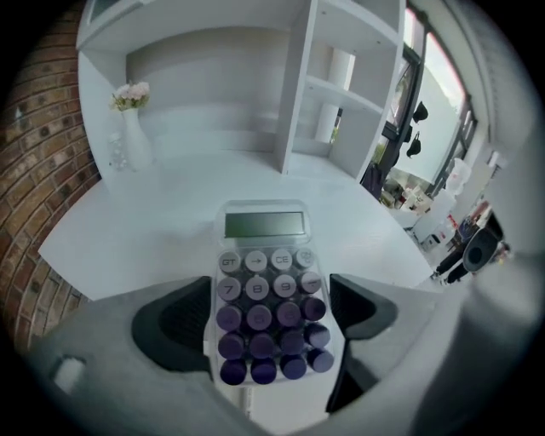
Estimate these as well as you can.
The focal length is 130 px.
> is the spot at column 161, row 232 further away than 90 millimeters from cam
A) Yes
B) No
A
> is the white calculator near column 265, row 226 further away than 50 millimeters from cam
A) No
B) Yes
B
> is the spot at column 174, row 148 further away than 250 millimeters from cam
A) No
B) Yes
B
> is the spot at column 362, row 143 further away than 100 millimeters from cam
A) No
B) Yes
B
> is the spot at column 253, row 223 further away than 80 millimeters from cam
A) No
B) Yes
B
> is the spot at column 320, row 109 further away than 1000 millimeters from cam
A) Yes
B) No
B
